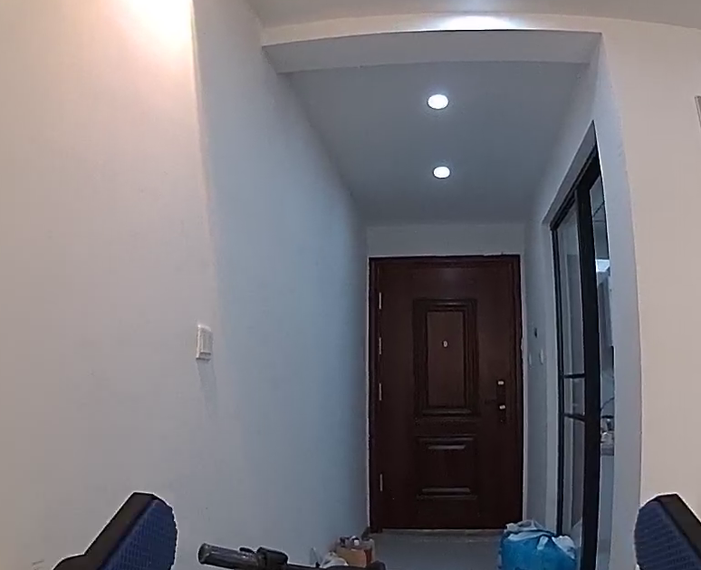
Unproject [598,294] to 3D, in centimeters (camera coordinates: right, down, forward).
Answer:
(118.1, 2.9, 248.6)

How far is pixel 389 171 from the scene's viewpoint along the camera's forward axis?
132.29 inches

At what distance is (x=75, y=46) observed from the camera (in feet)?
2.974

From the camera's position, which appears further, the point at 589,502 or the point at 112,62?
the point at 589,502

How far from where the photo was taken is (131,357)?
113.1 cm

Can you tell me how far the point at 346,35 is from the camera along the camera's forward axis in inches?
74.34

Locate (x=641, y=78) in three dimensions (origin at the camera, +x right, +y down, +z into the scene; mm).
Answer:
(984, -744, 1653)

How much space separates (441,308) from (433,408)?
30.23 inches

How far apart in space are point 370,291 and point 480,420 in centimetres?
131.0

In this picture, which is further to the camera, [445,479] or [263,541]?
[445,479]

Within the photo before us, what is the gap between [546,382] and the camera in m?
3.389

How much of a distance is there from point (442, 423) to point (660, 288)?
2789mm

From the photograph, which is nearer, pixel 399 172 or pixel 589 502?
pixel 589 502

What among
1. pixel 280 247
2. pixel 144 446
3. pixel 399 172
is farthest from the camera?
pixel 399 172

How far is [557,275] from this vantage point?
323.7cm

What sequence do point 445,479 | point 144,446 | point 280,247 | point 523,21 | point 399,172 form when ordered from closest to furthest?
1. point 144,446
2. point 523,21
3. point 280,247
4. point 399,172
5. point 445,479

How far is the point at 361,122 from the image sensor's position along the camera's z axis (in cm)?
273.3

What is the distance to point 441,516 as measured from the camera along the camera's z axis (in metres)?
3.958

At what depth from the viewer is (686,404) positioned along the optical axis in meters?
1.442

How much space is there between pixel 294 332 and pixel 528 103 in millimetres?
1473

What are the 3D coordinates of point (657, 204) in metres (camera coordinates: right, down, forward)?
(0.966, -0.276, 1.569)

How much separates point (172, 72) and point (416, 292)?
322.7 centimetres

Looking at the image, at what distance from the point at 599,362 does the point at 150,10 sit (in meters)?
2.312
